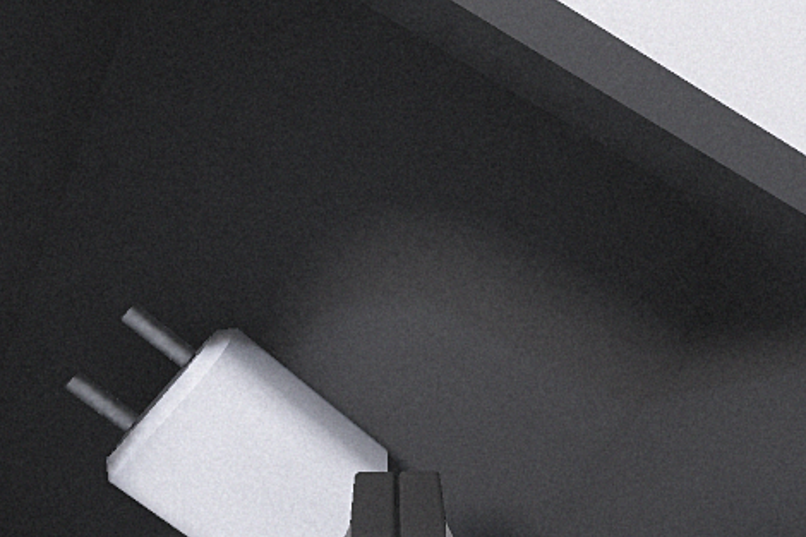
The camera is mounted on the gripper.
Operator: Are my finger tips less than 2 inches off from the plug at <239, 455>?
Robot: Yes
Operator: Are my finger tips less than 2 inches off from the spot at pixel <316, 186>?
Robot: No
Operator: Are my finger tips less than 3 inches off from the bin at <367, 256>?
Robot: Yes
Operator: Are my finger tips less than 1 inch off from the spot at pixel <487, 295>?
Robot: No
